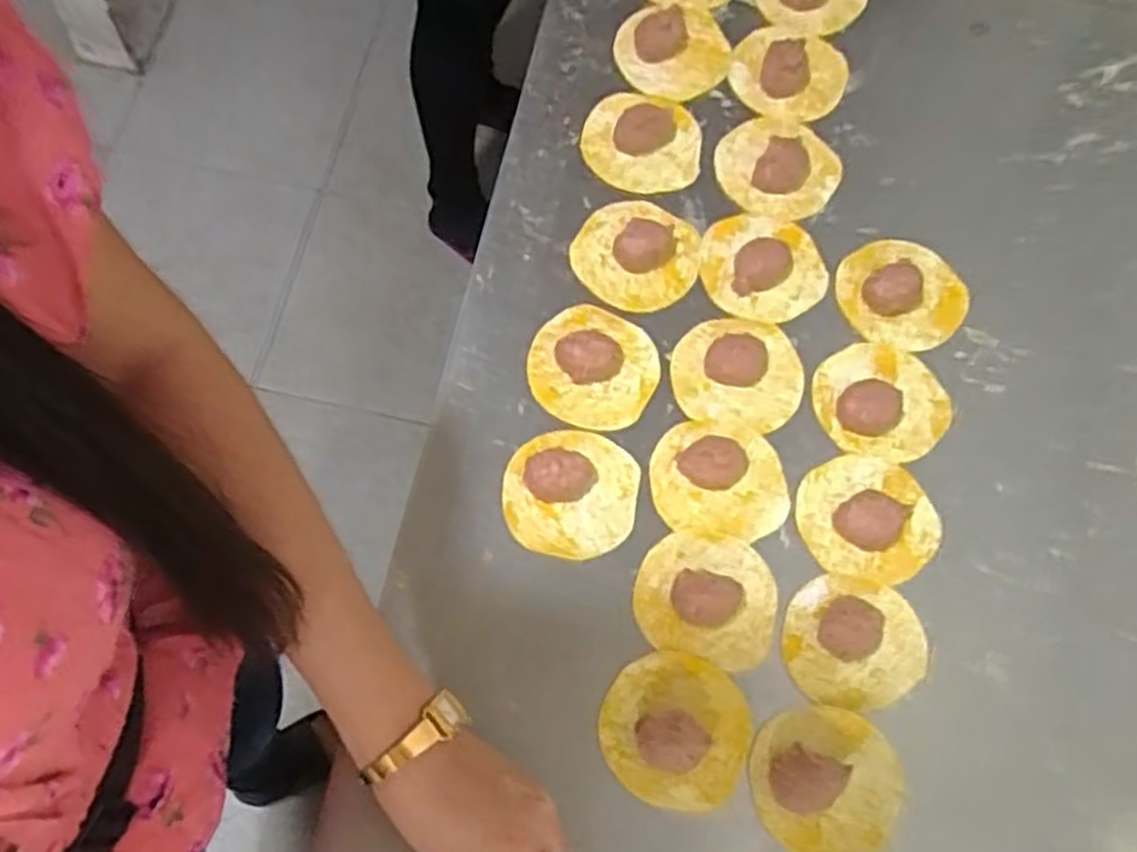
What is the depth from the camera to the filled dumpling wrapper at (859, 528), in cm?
52.4
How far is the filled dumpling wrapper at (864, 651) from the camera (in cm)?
49.3
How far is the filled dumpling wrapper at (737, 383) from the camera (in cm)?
55.1
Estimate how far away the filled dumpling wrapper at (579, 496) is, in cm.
52.0
